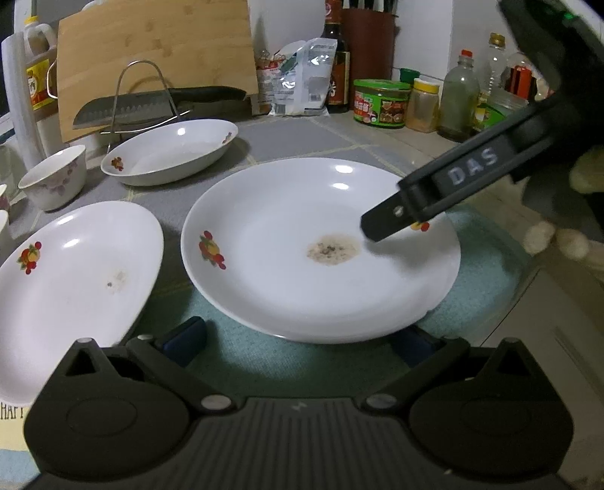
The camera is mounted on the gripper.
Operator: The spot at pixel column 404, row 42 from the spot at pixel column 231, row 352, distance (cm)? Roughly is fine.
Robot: 63 cm
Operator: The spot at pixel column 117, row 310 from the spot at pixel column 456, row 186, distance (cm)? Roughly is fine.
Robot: 19 cm
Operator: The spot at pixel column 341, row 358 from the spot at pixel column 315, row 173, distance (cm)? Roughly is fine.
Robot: 16 cm
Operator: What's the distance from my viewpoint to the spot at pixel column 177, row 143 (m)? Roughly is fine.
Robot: 0.36 m
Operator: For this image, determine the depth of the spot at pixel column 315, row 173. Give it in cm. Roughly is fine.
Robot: 24 cm
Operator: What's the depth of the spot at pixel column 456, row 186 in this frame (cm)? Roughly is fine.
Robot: 9 cm
